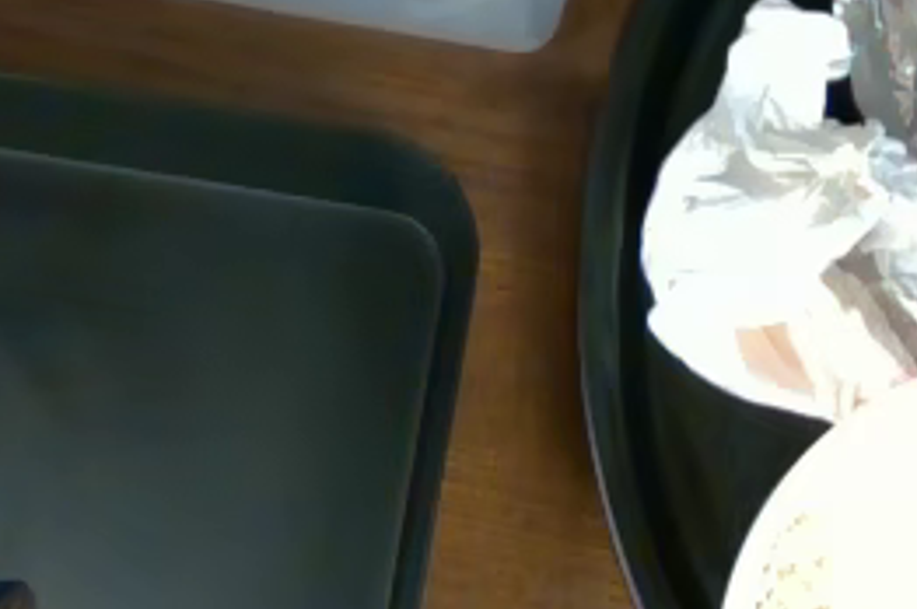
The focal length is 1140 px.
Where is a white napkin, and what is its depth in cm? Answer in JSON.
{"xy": [813, 264], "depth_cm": 23.5}
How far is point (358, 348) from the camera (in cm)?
26.2
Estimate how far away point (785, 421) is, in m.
0.26
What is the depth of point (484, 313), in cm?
26.6
